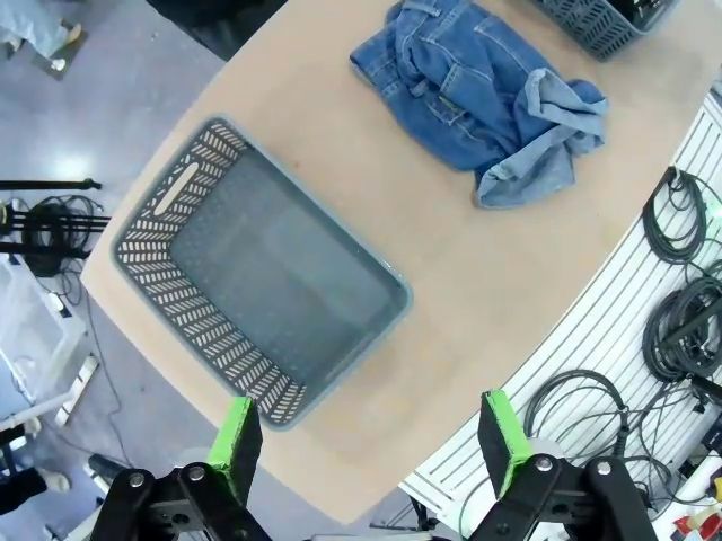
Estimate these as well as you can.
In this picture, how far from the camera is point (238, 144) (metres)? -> Maybe 0.491 metres.
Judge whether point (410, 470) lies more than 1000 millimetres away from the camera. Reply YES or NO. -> NO.
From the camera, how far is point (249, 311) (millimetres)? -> Around 541 millimetres.
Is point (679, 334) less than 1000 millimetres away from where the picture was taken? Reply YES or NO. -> YES.
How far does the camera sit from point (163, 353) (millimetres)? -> Depth: 564 millimetres.
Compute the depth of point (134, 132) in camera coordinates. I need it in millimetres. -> It's about 1437 millimetres away.
